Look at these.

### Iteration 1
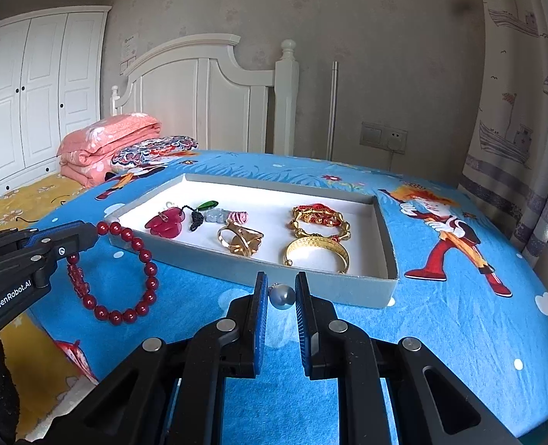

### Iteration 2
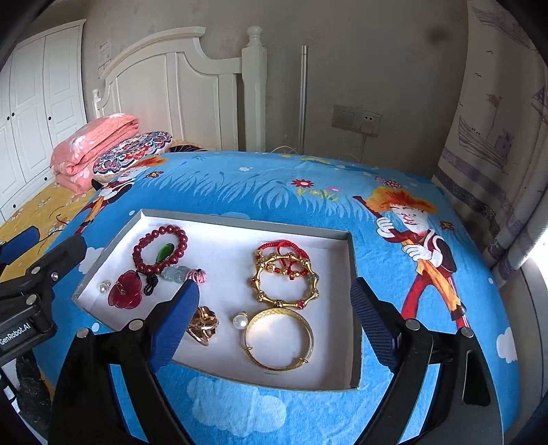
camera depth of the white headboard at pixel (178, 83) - 29.6 inches
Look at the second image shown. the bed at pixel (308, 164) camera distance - 17.7 inches
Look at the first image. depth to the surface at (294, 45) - 29.0 inches
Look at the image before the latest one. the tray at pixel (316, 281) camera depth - 6.7 inches
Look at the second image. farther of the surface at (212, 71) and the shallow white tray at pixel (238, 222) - the surface at (212, 71)
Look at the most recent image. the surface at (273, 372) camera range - 5.8 inches
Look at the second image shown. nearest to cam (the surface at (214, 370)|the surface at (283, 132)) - the surface at (214, 370)
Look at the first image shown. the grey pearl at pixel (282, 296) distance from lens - 4.5 inches
